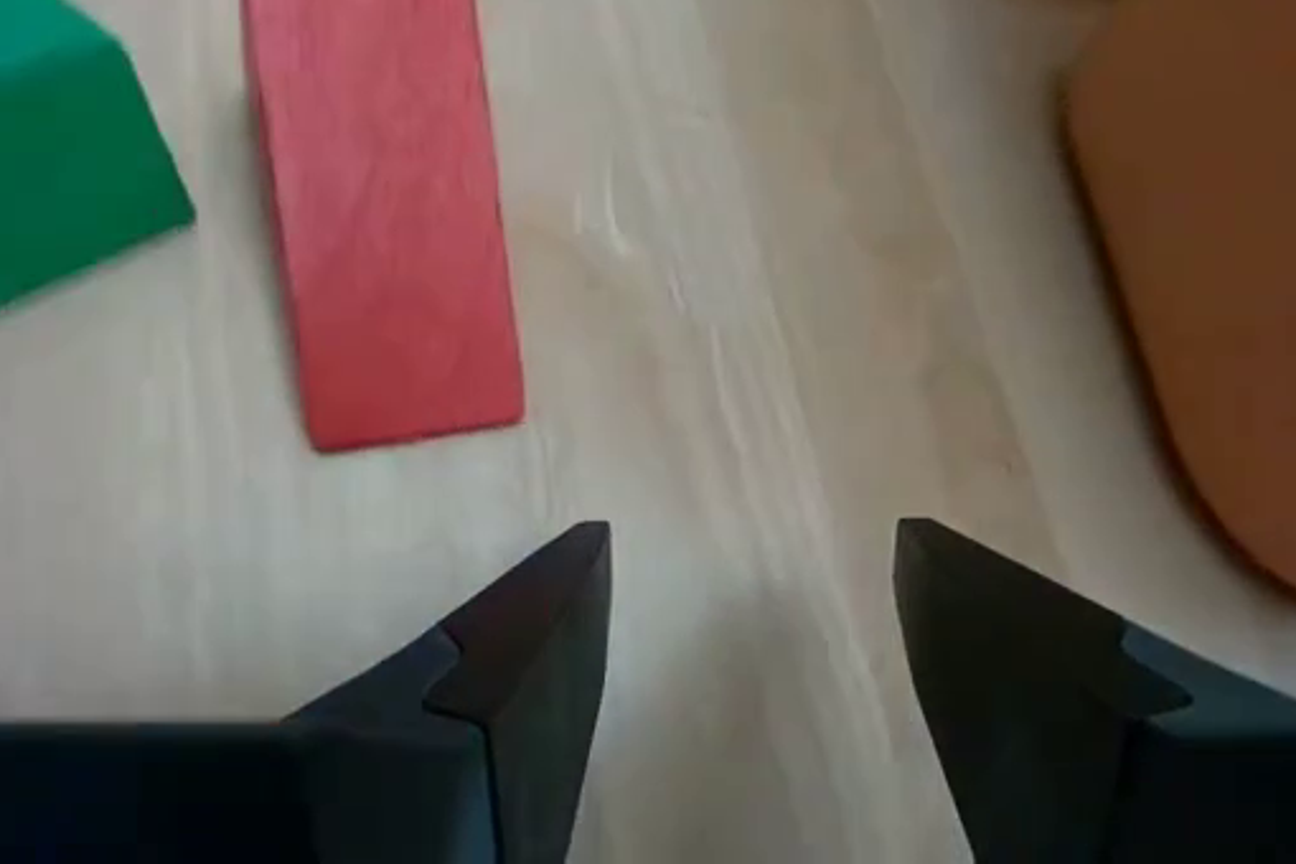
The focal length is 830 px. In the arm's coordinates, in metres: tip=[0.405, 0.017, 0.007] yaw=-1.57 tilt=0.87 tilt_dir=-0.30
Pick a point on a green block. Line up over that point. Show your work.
Green block: at (6, 166)
Going straight down, the gripper lands at: (712, 578)
Gap right in the picture ≈ -0.092 m
Gap up in the picture ≈ 0.032 m
Picture right, in the arm's axes = (cos(yaw), sin(yaw)) = (cos(-1.57), sin(-1.57)) = (0.001, -1.000)
Picture up, in the arm's axes = (-sin(yaw), cos(yaw)) = (1.000, 0.001)
Move = gap right × picture right + gap up × picture up = -0.092 × (0.001, -1.000) + 0.032 × (1.000, 0.001) = (0.032, 0.092) m
Goal = tip + move = (0.405, 0.017) + (0.032, 0.092) = (0.437, 0.109) m
Distance to move = √(0.032² + 0.092²) = 0.097 m
Lined up to begin with (within 0.02 m)? 0.097 ≥ 0.02, so no
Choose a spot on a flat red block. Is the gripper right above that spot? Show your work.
Flat red block: at (382, 191)
Going straight down, the gripper lands at: (712, 578)
Gap right in the picture ≈ -0.054 m
Gap up in the picture ≈ 0.041 m
Picture right, in the arm's axes = (cos(yaw), sin(yaw)) = (cos(-1.57), sin(-1.57)) = (0.001, -1.000)
Picture up, in the arm's axes = (-sin(yaw), cos(yaw)) = (1.000, 0.001)
Move = gap right × picture right + gap up × picture up = -0.054 × (0.001, -1.000) + 0.041 × (1.000, 0.001) = (0.041, 0.054) m
Goal = tip + move = (0.405, 0.017) + (0.041, 0.054) = (0.446, 0.071) m
Distance to move = √(0.041² + 0.054²) = 0.068 m
Lined up (within 0.02 m)? 0.068 ≥ 0.02, so no
